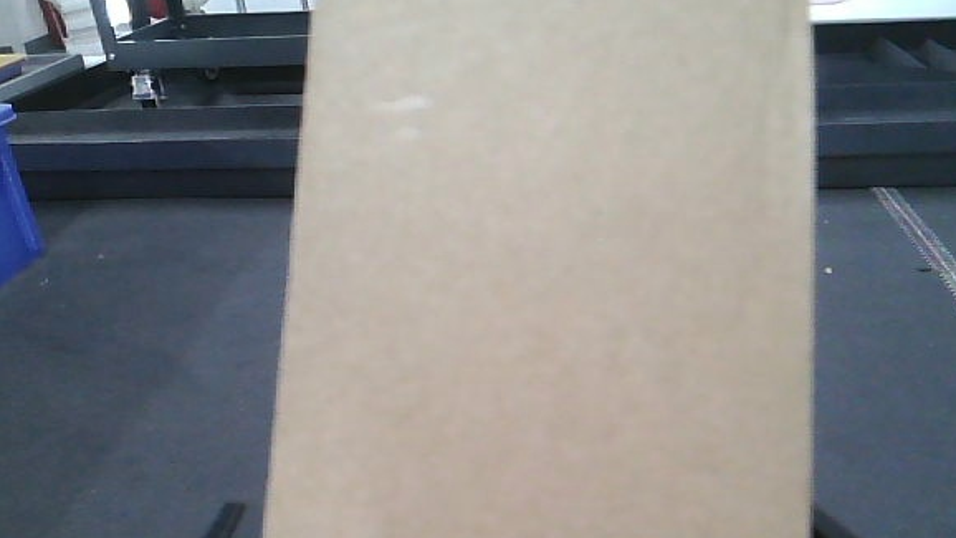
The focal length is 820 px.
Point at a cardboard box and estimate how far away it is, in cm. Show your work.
Position in the image: (543, 376)
Endpoints: (281, 355), (810, 359)
Size in the image = sqrt((810 - 281)^2 + (359 - 355)^2) = 529 px
Real size ≈ 5.2 cm
Depth = focal length * real size / size in the image = 820 * 5.2 / 529 = 8.1 cm
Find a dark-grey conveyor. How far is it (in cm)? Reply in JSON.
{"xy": [123, 341], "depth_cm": 77.8}
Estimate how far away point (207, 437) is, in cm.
64.5
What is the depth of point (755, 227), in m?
0.079
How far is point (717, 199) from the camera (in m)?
0.079
